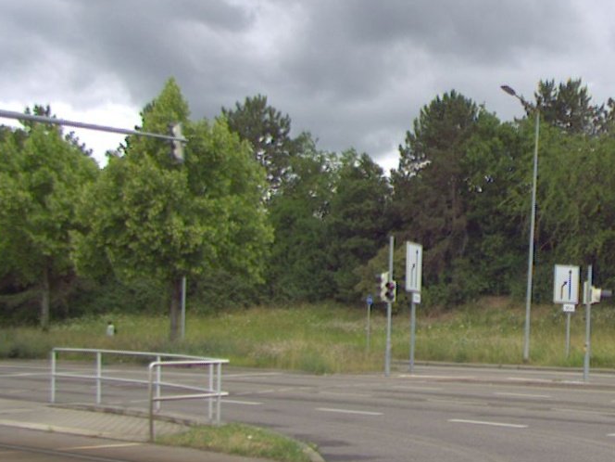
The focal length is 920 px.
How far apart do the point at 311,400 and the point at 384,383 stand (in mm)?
6825

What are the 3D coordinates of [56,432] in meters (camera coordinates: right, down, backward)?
(-3.70, 2.91, -14.11)

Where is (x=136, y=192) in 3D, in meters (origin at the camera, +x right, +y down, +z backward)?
(-6.02, -1.26, -34.80)

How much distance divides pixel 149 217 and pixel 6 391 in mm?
11823

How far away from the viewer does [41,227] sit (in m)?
39.6

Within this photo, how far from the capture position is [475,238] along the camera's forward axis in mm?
59072

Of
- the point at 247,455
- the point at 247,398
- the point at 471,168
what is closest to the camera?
the point at 247,455

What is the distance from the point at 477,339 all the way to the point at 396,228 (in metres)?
16.4

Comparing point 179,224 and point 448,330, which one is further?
point 448,330

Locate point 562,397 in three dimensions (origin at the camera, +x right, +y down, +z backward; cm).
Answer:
(601, 373, -2091)

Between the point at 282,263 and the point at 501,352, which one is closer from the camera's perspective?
the point at 501,352

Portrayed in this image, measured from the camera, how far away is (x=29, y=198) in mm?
40471

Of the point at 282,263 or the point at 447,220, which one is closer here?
the point at 447,220

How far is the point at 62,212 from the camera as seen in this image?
3961cm

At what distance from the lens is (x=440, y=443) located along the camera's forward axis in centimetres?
1244

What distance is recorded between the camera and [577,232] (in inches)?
2101

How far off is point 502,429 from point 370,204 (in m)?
47.1

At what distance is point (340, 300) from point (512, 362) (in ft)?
71.5

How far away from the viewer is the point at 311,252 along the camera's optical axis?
62.7 meters

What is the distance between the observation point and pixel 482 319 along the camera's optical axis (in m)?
51.7

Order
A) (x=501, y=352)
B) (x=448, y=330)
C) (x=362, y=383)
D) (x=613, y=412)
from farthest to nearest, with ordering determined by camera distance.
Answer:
(x=448, y=330) > (x=501, y=352) > (x=362, y=383) > (x=613, y=412)

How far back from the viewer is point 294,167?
6930cm

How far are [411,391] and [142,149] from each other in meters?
17.2
